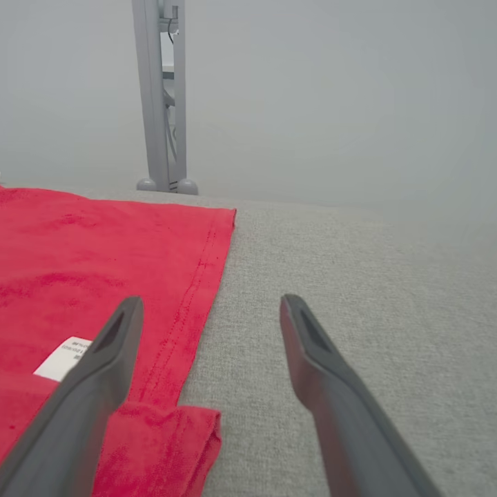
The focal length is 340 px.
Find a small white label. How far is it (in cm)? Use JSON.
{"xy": [57, 364], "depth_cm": 15.0}
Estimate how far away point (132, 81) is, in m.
0.530
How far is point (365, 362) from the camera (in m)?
0.170
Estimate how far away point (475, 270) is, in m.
0.236
